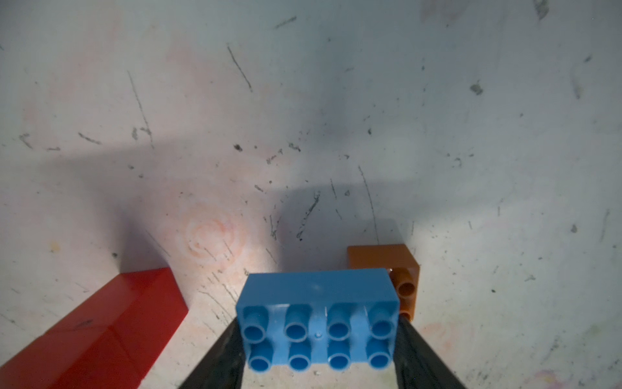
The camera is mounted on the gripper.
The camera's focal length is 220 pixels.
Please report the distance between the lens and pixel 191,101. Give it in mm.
Approximately 99 mm
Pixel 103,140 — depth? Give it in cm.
Approximately 10.6 cm
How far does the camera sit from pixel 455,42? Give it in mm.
Approximately 89 mm
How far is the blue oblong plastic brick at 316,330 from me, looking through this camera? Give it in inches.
Approximately 3.3 in
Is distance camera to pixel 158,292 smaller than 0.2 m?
Yes
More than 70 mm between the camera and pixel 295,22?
Yes
